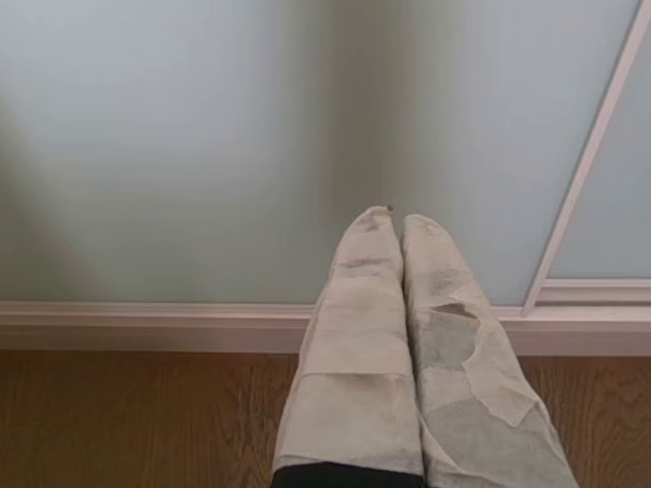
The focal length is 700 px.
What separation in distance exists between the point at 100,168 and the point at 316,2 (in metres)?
0.27

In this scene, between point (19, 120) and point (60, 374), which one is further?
point (60, 374)

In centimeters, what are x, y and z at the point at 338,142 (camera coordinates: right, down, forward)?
(1.3, -9.2, 64.1)

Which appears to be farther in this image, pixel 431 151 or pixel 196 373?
pixel 196 373

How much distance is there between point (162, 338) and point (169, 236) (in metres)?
0.19

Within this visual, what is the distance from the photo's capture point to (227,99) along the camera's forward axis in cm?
60.3

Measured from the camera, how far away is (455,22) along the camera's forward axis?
21.38 inches

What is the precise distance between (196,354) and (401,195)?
14.46 inches

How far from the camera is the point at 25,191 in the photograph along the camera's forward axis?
691 millimetres

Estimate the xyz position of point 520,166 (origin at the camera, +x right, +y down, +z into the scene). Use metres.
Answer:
(0.186, -0.074, 0.664)

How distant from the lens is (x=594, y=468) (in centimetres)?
81.8

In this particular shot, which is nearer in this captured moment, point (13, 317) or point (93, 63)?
point (93, 63)

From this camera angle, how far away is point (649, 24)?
0.54m

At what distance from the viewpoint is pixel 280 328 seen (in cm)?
86.6

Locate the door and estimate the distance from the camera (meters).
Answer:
(122, 77), 0.582 meters

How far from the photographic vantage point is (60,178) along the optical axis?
0.68m

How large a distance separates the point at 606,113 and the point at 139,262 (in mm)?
505

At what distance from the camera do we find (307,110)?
24.05 inches
